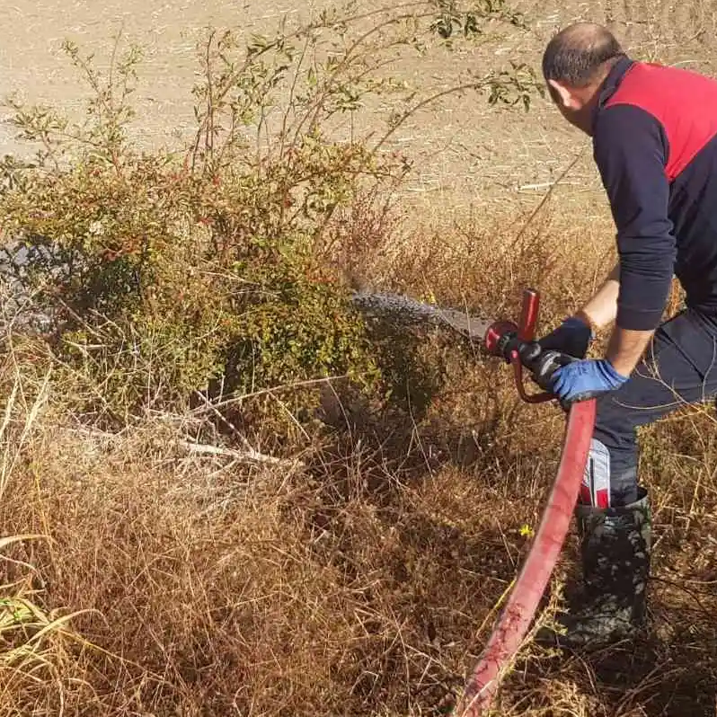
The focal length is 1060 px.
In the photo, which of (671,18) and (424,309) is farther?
(671,18)

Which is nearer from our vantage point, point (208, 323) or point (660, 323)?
point (660, 323)

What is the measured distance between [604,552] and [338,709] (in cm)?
76

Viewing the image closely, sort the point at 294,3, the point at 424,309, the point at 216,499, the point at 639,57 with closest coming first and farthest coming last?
the point at 216,499, the point at 424,309, the point at 639,57, the point at 294,3

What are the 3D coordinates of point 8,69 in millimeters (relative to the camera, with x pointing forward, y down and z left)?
(11908, -3375, 4094)

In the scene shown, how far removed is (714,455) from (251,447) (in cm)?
148

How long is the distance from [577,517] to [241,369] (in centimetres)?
136

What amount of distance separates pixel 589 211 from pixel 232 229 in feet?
14.3

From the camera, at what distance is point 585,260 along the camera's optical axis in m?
4.94

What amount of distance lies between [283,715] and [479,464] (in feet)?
3.78

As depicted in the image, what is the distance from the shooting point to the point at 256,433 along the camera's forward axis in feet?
12.0

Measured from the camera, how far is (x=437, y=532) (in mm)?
3180

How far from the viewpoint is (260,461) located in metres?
3.46

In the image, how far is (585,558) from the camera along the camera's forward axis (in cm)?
273

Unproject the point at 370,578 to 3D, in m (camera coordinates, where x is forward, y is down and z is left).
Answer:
(3.02, 0.60, -0.03)

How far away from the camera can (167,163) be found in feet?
12.4

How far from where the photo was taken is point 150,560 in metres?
2.86

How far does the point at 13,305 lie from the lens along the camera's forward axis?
3.86 m

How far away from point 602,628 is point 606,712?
245 millimetres

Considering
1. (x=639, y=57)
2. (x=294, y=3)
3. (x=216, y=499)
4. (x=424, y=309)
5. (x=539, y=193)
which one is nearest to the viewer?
(x=216, y=499)

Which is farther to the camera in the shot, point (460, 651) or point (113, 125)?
point (113, 125)

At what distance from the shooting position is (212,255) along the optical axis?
3.71 m

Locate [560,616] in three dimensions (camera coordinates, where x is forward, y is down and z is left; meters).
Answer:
(2.81, 0.65, -0.51)
